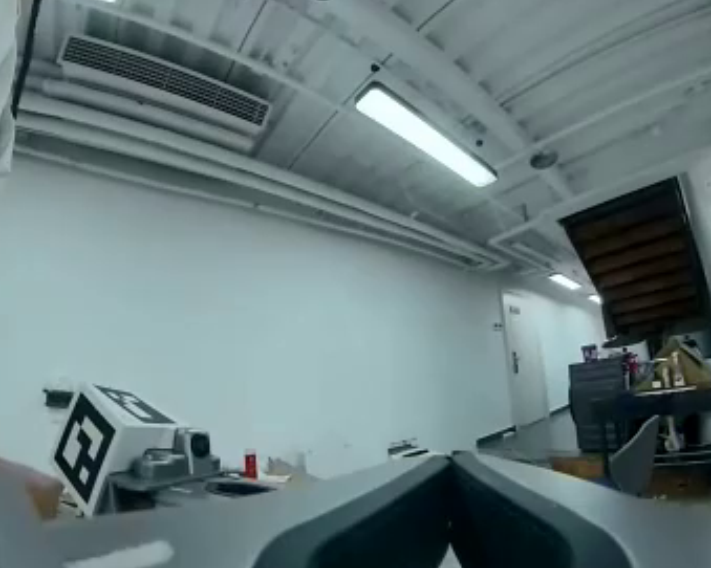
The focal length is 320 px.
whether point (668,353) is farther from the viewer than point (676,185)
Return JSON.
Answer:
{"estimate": false}
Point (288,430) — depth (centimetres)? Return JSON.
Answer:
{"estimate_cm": 229}
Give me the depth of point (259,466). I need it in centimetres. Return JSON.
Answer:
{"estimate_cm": 209}
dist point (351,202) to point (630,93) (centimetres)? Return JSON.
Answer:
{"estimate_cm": 227}
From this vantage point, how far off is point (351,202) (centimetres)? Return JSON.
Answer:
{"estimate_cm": 257}
